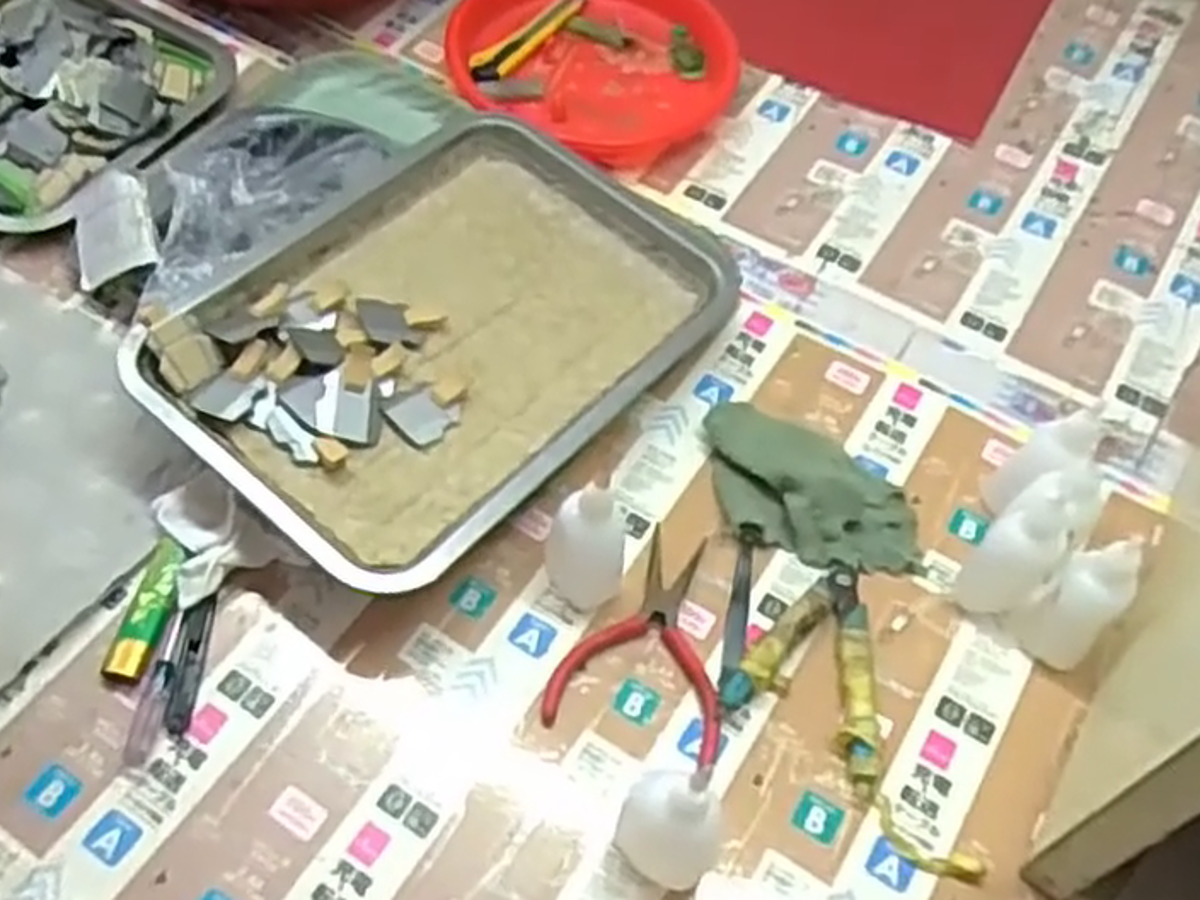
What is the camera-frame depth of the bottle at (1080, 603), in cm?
54.8
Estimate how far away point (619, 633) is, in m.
0.57
